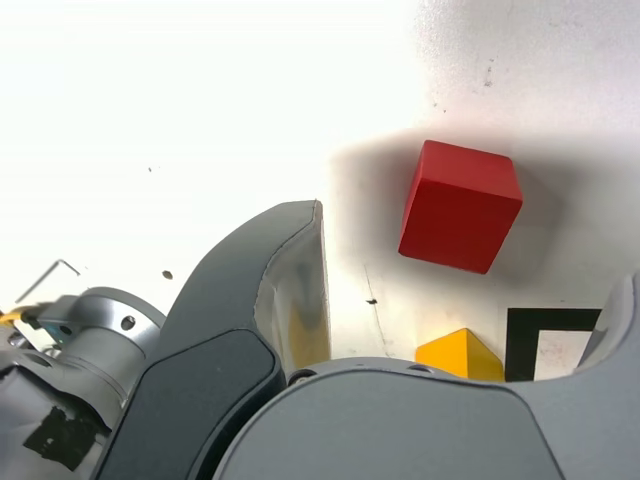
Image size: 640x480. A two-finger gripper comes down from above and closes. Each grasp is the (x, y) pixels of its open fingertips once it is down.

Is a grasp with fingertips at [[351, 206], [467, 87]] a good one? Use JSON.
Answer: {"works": false, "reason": "slips"}

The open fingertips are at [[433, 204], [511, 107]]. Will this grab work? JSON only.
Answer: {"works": false, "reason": "finger_hits_object"}

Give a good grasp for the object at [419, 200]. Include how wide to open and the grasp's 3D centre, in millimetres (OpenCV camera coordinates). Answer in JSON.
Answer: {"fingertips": [[385, 175], [525, 211]], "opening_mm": 67, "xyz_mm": [65, -22, 184]}

